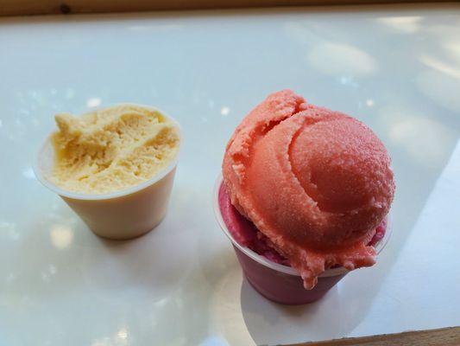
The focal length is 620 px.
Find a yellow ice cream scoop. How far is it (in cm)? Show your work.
Pixel: (113, 168)
Edges: (39, 156), (173, 176)
Apparent span = sqrt((173 - 39)^2 + (176 - 156)^2) = 135 px
Real span: about 6.1 cm
Distance = focal length * real span / apparent span = 620 * 6.1 / 135 = 28.0 cm
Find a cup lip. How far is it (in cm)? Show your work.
Pixel: (276, 265)
Edges: (219, 225), (378, 253)
Apparent span = sqrt((378 - 219)^2 + (253 - 225)^2) = 161 px
Real span: about 6.2 cm
Distance = focal length * real span / apparent span = 620 * 6.2 / 161 = 23.9 cm
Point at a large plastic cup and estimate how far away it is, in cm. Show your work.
Pixel: (279, 273)
Edges: (218, 223), (332, 285)
Apparent span = sqrt((332 - 218)^2 + (285 - 223)^2) = 130 px
Real span: about 5.2 cm
Distance = focal length * real span / apparent span = 620 * 5.2 / 130 = 24.8 cm
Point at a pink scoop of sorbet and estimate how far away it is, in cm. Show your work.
Pixel: (309, 183)
Edges: (254, 109), (371, 265)
Apparent span = sqrt((371 - 254)^2 + (265 - 109)^2) = 195 px
Real span: about 7.2 cm
Distance = focal length * real span / apparent span = 620 * 7.2 / 195 = 22.9 cm
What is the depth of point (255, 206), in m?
0.23
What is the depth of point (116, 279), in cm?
27.3
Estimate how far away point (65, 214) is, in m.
0.30
